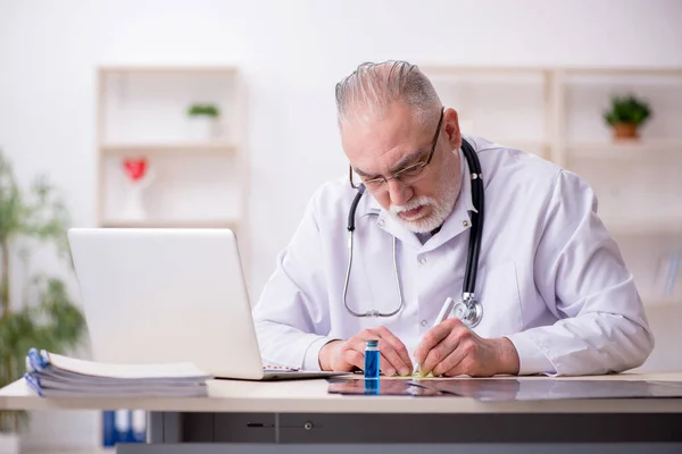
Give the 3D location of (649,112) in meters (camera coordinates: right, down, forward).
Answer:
(1.58, -0.59, 4.91)

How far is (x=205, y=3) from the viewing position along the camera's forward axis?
16.4 feet

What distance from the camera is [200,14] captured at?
16.4 feet

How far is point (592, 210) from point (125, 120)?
3.35 m

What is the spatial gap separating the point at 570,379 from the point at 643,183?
11.9ft

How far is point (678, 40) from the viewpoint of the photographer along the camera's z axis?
509 cm

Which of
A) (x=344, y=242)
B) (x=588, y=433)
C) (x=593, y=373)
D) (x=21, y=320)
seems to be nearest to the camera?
(x=588, y=433)

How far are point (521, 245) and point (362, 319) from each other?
401mm

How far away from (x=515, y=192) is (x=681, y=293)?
3012 millimetres

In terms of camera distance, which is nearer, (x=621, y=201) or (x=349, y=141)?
(x=349, y=141)

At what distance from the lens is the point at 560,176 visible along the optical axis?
7.17 ft

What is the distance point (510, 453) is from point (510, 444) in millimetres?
13

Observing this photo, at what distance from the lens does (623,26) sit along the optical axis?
5059mm

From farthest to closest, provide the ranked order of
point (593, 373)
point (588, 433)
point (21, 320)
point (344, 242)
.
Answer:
point (21, 320) > point (344, 242) > point (593, 373) > point (588, 433)

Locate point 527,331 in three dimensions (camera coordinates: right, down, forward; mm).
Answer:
(366, 206, 1870)

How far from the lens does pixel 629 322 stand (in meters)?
1.94

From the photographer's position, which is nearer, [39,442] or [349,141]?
[349,141]

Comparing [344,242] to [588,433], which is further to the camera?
[344,242]

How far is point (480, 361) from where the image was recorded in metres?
1.72

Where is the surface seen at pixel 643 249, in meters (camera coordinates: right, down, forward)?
(1.61, 0.12, 5.08)

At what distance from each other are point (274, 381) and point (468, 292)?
606 mm

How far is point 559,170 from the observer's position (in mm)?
2209

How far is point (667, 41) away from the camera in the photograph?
16.7 feet
